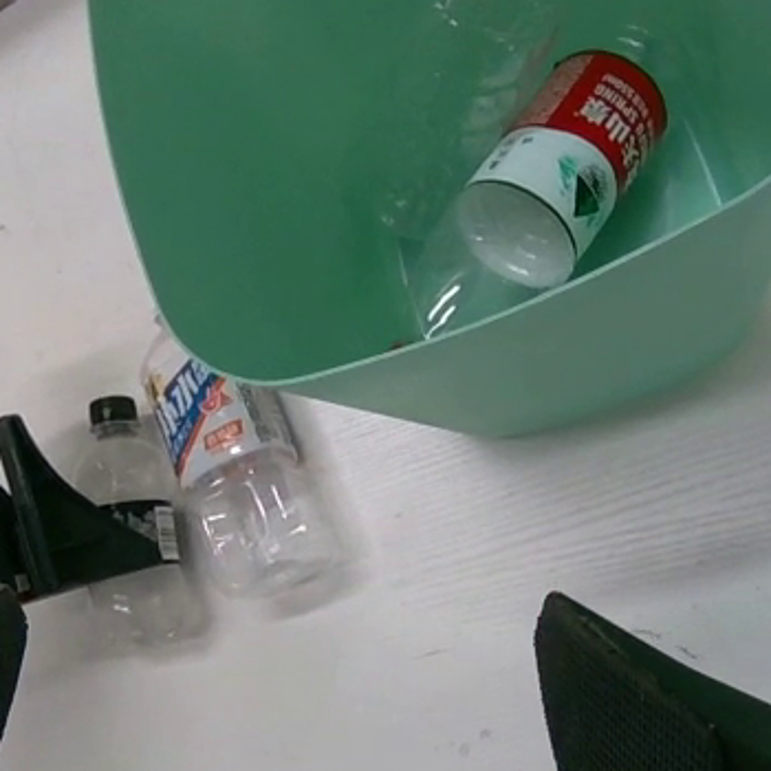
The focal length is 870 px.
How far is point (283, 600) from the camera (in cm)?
53.4
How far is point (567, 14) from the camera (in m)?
0.385
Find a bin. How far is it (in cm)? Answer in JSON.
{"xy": [252, 82], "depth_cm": 34.6}
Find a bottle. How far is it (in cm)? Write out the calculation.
Location: (252, 501)
Edge pixels: (177, 474), (289, 435)
Apparent size = sqrt((289 - 177)^2 + (474 - 435)^2) = 119 px
Physical size: about 6.8 cm
Depth = focal length * physical size / apparent size = 870 * 6.8 / 119 = 49.7 cm
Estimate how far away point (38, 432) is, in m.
0.620
